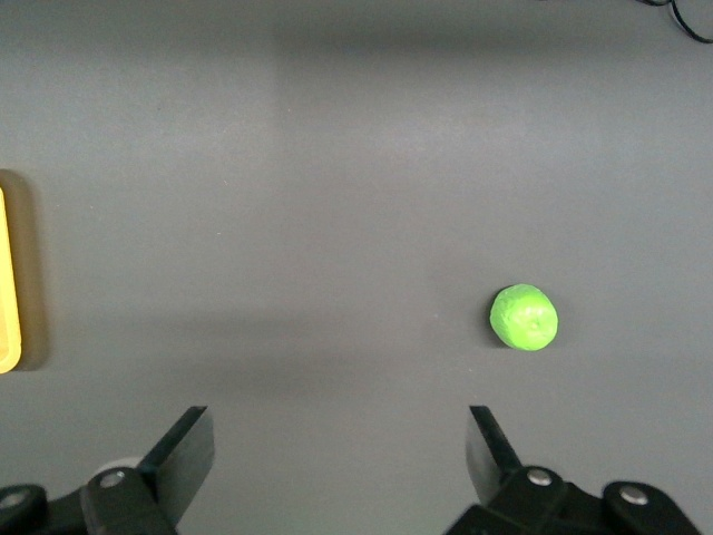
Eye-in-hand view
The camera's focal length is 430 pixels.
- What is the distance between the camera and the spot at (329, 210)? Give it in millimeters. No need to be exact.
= 528
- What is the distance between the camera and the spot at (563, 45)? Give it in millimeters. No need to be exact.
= 491
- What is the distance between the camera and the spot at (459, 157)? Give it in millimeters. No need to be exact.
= 513
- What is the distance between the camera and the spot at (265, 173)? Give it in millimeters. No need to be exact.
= 522
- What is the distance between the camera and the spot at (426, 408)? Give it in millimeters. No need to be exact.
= 568
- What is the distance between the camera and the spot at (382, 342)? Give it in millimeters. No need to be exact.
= 554
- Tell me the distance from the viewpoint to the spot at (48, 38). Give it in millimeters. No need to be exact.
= 502
